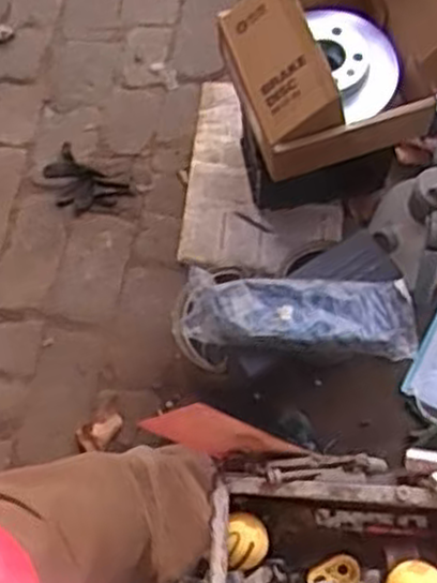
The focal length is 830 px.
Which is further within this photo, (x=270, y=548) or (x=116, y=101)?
(x=116, y=101)

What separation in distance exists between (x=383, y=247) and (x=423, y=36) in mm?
306

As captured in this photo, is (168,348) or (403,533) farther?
(168,348)

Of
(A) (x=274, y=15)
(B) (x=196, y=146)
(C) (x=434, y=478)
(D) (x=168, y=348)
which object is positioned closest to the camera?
(C) (x=434, y=478)

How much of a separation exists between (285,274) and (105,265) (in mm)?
355

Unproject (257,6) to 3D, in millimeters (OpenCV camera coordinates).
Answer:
(58, -425, 1241)

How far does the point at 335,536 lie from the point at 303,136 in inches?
27.68

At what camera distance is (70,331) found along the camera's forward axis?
137.4 cm

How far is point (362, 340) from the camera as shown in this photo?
1.14 m

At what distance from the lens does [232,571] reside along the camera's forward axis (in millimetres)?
576

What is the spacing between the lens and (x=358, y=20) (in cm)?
131.6

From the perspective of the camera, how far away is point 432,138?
1.42 metres

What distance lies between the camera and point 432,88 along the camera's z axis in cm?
121.1

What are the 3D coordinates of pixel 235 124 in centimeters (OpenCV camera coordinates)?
(3.0, -30.6, 152.3)

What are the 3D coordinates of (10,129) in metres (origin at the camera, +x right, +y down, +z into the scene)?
(-0.388, -0.302, 1.519)

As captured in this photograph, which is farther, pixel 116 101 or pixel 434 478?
pixel 116 101

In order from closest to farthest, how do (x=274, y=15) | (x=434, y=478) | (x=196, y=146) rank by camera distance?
(x=434, y=478) → (x=274, y=15) → (x=196, y=146)

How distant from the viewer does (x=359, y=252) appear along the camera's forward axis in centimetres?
121.8

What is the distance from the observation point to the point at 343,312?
1.15 m

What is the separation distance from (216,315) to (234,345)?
0.05m

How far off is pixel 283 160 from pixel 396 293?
0.25m

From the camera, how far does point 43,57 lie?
158.1 centimetres

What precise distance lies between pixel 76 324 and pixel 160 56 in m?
0.56
